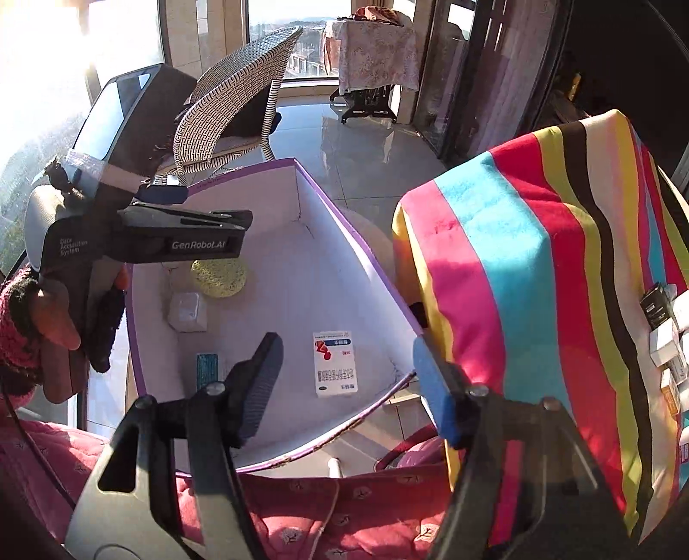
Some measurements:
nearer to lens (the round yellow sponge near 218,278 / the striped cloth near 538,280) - The striped cloth
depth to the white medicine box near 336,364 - 26 cm
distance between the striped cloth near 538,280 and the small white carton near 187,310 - 37 cm
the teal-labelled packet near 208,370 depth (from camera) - 26 cm
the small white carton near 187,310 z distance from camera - 29 cm
